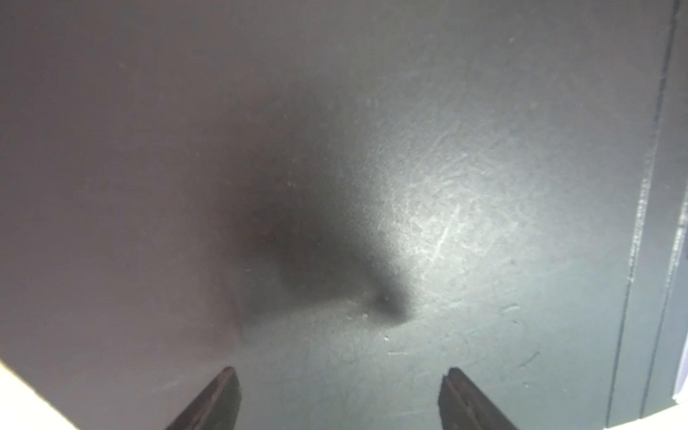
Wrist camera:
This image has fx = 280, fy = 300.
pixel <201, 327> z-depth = 9.7 centimeters.
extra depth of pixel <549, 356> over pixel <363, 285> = 3.0 centimeters.
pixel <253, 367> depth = 10.7 centimeters.
